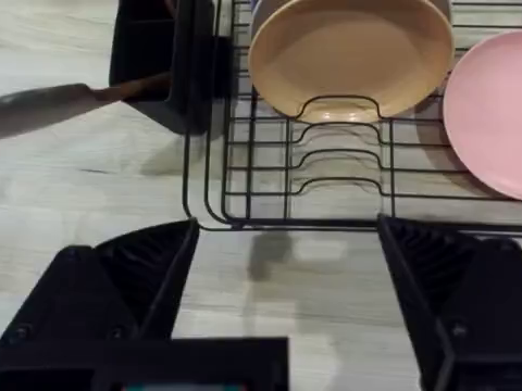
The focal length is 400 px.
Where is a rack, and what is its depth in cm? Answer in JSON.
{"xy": [290, 175], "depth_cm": 43.0}
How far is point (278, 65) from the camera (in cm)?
37.5
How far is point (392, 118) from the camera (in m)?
0.435
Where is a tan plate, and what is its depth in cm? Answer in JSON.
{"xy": [362, 48], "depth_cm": 35.4}
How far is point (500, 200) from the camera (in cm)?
41.7
